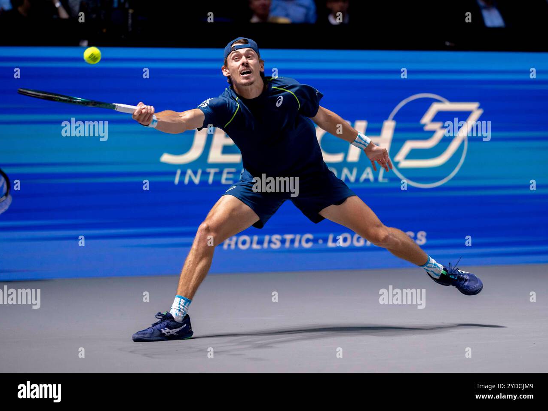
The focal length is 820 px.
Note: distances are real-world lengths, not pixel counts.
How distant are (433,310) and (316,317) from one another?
0.92 m

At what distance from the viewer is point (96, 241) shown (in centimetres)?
752

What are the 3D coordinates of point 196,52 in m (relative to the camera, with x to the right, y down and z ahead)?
(-0.74, -1.45, 7.76)

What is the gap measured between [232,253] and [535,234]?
3166mm

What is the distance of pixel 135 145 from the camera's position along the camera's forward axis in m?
7.65

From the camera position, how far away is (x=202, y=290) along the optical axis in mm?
7052

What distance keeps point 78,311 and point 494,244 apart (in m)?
4.39

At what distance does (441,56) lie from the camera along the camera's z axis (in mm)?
8239

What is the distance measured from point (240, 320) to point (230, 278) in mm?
1864

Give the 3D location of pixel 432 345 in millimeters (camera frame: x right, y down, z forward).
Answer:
(913, 810, 4709)

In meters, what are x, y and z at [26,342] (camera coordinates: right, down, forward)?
(-1.49, 0.83, 4.92)

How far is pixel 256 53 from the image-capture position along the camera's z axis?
206 inches

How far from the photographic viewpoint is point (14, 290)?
6934 mm

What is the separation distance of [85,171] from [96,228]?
0.54 metres

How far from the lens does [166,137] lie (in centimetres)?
772

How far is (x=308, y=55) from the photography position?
26.1 ft

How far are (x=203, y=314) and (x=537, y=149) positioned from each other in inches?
171

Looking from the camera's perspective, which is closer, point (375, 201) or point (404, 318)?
point (404, 318)

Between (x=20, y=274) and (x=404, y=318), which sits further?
(x=20, y=274)

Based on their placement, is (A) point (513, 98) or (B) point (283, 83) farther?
(A) point (513, 98)

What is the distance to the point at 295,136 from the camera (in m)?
5.29
